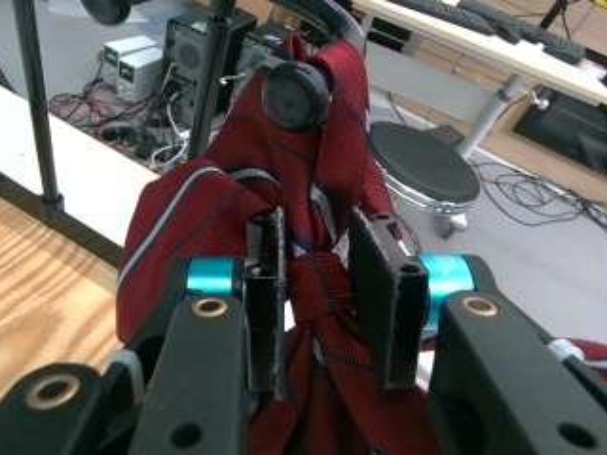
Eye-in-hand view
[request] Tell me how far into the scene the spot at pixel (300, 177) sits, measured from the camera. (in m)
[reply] 0.109 m
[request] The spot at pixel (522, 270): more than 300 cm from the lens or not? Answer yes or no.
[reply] No
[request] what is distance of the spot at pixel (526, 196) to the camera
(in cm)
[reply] 211.0 cm
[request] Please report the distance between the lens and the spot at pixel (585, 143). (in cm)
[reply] 216.8 cm
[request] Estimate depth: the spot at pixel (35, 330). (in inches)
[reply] 7.8 in
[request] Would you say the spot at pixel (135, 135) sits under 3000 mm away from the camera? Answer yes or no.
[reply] Yes
